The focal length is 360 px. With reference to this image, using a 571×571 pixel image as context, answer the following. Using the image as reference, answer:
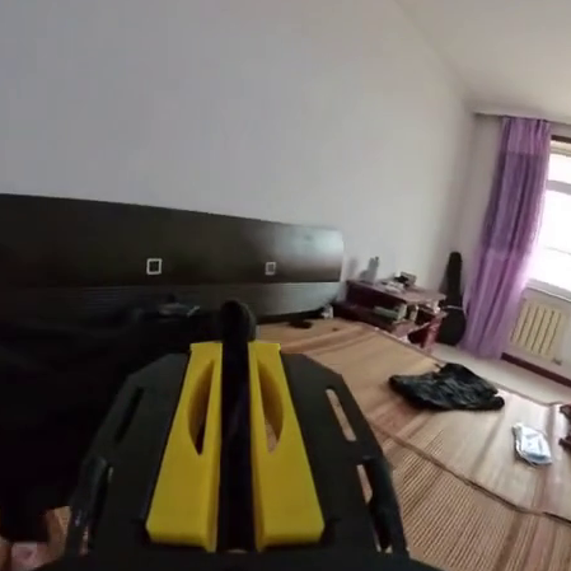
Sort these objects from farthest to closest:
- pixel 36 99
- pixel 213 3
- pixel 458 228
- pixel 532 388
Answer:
pixel 458 228 → pixel 532 388 → pixel 213 3 → pixel 36 99

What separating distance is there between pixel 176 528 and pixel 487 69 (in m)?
4.33

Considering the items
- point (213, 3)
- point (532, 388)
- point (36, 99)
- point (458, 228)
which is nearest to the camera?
point (36, 99)

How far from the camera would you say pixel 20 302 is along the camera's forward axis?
115.6 centimetres

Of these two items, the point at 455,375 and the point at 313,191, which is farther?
the point at 313,191

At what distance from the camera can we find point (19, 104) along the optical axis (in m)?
1.01

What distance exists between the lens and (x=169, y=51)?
54.22 inches

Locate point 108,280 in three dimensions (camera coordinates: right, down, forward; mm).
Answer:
(-753, -25, 1419)

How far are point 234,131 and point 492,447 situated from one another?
1.82 metres

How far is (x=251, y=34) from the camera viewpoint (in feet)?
5.41

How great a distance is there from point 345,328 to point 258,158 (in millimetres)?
1144

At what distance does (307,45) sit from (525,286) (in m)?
3.76

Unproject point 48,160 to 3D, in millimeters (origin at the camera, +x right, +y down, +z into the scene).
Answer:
(-906, -499, 1161)

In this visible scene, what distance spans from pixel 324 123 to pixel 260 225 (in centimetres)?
84.3

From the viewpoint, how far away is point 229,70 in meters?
1.63

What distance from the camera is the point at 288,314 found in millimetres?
2311

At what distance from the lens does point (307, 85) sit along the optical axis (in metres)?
2.03

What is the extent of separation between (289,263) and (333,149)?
0.85 metres

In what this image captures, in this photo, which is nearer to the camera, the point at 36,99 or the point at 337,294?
the point at 36,99

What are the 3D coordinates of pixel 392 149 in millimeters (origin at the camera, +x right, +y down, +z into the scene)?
(920, -1137, 2887)

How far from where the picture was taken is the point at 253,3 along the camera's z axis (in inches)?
62.52

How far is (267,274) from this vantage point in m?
2.13

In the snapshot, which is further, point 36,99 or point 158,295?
point 158,295
